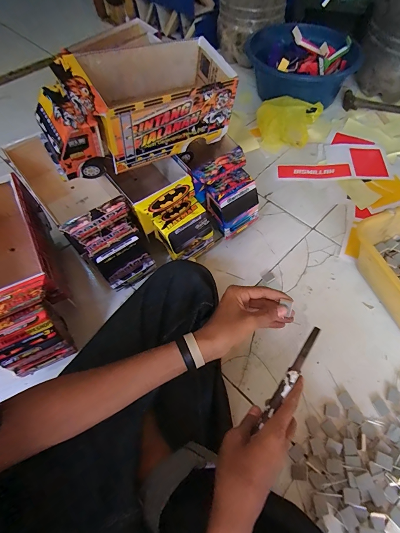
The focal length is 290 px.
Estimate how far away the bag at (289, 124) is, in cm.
84.9
